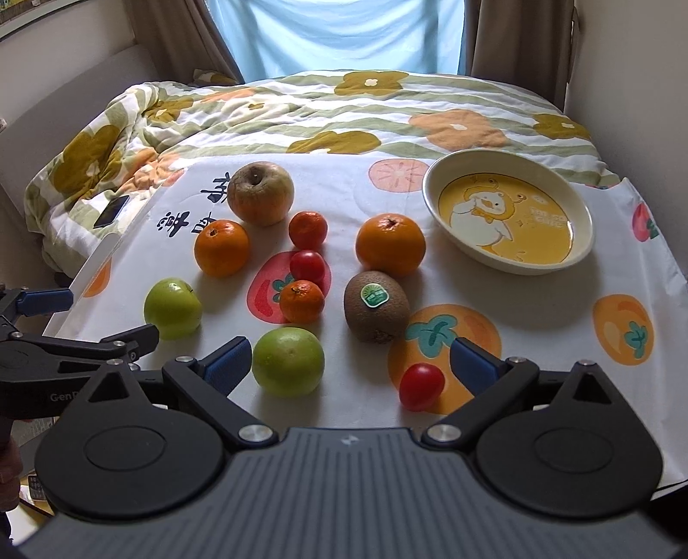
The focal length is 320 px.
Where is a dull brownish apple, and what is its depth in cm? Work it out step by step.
Position in the image: (260, 194)
Opposite edges: (246, 222), (275, 164)
Apparent size = √((275 - 246)² + (222 - 164)²) = 65 px
Physical size ≈ 6.8 cm
Depth = focal length × physical size / apparent size = 320 × 6.8 / 65 = 33.5 cm
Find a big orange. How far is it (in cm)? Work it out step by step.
Position in the image: (390, 244)
Opposite edges: (358, 233), (425, 254)
Apparent size = √((425 - 358)² + (254 - 233)²) = 70 px
Physical size ≈ 6.0 cm
Depth = focal length × physical size / apparent size = 320 × 6.0 / 70 = 27.4 cm
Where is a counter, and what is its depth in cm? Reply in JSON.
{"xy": [559, 301], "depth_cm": 25.4}
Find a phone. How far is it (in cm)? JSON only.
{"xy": [112, 211], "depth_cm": 73.9}
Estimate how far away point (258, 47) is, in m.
1.373
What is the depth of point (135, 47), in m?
1.105
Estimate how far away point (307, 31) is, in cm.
129.4
